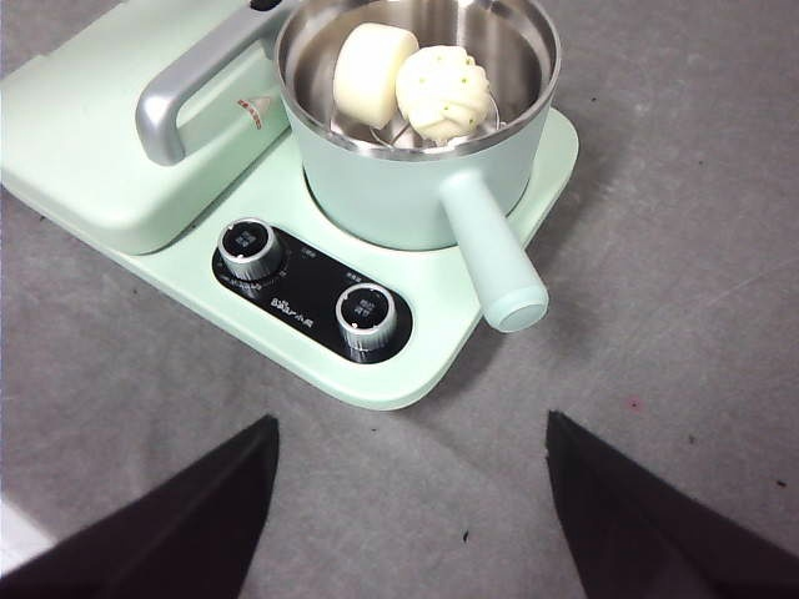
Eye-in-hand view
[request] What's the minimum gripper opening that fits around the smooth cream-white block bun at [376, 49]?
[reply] 3.7cm
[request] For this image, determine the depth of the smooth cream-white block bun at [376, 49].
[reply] 32.9cm
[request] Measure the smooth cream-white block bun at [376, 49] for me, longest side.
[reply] 5.6cm
